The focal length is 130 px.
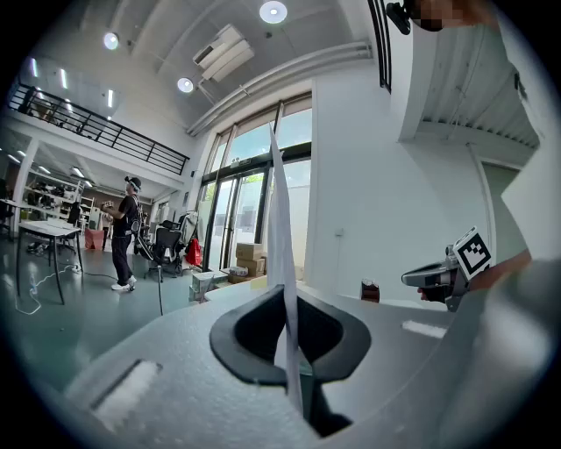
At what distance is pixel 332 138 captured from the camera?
161.3cm

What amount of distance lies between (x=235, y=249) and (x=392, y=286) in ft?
8.183

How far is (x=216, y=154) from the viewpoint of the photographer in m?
3.730

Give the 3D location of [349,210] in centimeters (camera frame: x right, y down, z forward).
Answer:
(75.4, -13.0, 138.4)

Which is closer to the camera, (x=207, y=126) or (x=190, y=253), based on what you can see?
(x=190, y=253)

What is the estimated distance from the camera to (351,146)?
4.841 ft

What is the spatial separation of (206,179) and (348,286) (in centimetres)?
417.2

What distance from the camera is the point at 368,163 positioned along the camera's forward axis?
134.6cm

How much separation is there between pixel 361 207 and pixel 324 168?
67.3cm

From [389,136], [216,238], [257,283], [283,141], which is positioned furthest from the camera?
[216,238]

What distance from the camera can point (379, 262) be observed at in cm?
114.3

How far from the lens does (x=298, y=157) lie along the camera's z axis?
2.174m

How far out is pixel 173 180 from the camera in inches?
140.09

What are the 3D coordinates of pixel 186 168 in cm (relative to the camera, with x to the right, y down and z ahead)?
(-344.9, -190.9, 398.7)

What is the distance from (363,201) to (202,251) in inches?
134.83

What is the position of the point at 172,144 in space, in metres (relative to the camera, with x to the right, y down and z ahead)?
(-3.844, -2.719, 3.454)

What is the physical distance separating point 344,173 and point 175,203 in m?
5.047

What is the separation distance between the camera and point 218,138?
392.3 centimetres

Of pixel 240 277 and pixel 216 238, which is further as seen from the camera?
pixel 216 238

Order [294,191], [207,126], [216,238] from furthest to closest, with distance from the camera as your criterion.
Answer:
[207,126], [216,238], [294,191]

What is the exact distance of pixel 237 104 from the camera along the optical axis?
303.4 centimetres

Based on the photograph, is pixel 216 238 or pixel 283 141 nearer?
pixel 283 141

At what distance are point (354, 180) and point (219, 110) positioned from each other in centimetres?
443.9
